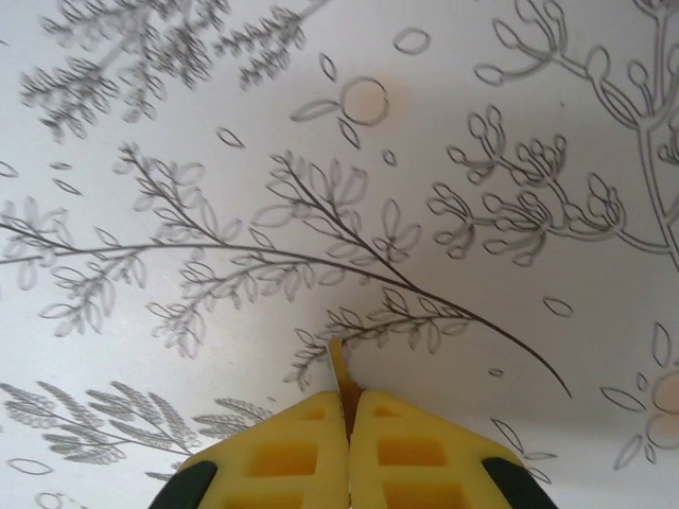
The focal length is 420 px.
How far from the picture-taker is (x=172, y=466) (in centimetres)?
10.3

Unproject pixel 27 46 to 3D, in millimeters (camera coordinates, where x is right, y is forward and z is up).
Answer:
(-63, 81, 41)

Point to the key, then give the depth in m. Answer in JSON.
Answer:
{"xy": [337, 369], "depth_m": 0.094}

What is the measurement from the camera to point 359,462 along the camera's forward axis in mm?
63

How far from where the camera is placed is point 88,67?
82 mm

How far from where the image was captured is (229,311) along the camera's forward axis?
0.302 ft

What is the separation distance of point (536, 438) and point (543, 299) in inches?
1.34

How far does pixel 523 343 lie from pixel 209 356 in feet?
0.231

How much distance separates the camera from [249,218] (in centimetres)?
8.7

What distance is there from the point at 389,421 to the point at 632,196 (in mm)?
65

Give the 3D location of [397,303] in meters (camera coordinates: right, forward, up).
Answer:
(0.012, 0.089, -0.011)

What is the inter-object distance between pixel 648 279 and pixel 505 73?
52mm

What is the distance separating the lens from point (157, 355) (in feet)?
0.314

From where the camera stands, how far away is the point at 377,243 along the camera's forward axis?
3.41 inches

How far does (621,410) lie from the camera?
0.303 ft
